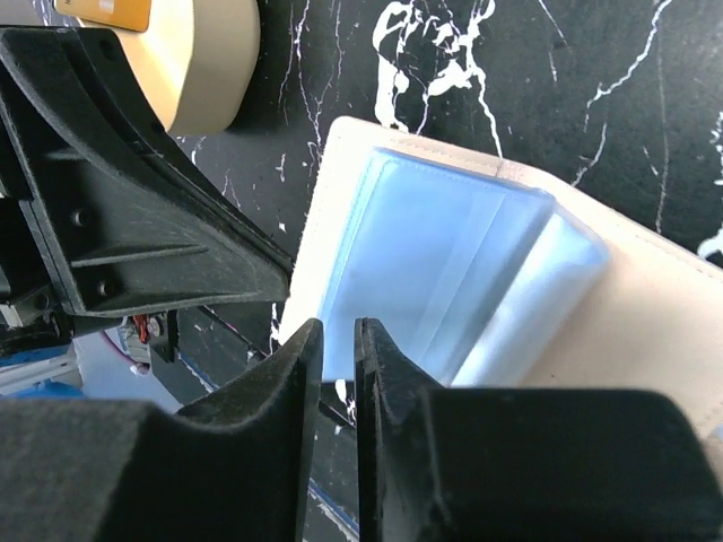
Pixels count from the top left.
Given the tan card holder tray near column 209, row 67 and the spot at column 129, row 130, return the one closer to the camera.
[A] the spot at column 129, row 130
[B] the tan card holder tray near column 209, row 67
A

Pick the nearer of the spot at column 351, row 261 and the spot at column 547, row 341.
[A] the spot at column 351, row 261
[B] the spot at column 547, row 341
A

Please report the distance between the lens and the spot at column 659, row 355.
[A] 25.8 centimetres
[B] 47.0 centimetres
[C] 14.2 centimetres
C

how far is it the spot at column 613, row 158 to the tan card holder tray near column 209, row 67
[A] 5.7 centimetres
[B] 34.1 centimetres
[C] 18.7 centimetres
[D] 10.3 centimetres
C

